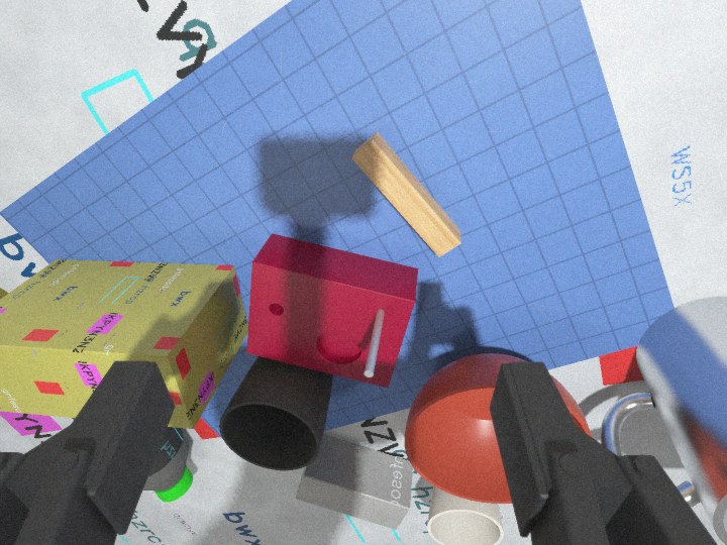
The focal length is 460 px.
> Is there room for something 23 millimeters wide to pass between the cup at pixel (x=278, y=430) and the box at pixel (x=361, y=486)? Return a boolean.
True
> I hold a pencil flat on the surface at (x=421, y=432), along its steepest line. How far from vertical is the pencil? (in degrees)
20
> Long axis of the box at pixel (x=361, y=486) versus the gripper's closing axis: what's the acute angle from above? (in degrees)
16
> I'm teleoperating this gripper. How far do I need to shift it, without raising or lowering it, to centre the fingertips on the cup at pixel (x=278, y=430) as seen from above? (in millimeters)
160
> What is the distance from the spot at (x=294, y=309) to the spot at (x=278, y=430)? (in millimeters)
111
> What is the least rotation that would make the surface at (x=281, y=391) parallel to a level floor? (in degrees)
87
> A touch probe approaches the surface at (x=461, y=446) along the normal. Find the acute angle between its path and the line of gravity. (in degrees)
59
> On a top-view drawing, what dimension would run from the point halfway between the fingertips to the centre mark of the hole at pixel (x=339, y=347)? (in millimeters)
94
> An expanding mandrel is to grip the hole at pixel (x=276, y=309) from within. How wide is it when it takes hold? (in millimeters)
9
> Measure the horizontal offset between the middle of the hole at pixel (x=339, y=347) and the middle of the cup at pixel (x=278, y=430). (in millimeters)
69
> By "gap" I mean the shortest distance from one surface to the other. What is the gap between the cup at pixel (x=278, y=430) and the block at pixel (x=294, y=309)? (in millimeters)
8
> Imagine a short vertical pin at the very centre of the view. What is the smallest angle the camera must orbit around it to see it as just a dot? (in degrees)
33
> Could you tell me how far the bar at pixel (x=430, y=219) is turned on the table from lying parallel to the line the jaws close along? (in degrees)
48
